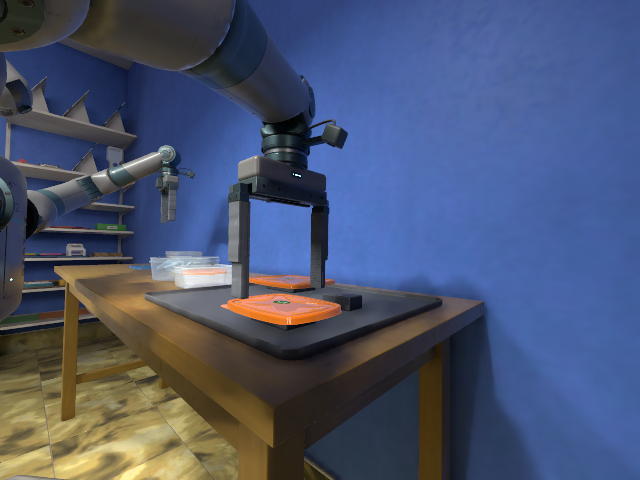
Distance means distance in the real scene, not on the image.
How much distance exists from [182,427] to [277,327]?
137.8cm

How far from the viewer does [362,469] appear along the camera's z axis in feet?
2.61

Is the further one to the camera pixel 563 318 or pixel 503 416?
pixel 503 416

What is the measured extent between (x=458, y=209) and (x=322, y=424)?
52.6cm

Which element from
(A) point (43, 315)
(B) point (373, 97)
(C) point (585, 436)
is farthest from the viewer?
(A) point (43, 315)

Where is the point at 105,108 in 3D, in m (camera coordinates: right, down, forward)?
(-2.026, -1.242, 2.650)

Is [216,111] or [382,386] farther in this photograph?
[216,111]

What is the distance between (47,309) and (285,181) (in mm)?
3055

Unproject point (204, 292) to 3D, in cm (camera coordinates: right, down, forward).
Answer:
(-26.3, 12.0, 64.0)

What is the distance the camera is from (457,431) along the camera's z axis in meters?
0.63

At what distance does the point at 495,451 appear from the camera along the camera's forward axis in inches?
22.79

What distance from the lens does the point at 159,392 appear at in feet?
5.40

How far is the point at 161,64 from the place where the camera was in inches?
7.06

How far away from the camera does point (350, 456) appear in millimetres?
826

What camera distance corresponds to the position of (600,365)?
1.571 ft

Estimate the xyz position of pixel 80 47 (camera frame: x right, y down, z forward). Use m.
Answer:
(-2.114, -1.699, 2.476)

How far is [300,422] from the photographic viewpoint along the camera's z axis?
0.21 meters

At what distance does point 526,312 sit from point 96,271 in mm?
1459

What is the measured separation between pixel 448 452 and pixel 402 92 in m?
0.86

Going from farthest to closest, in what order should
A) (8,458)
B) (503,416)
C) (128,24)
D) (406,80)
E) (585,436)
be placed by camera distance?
(8,458) → (406,80) → (503,416) → (585,436) → (128,24)

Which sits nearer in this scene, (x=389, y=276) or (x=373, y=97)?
(x=389, y=276)

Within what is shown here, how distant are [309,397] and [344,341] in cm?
10.7

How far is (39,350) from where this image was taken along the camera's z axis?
227.1 cm
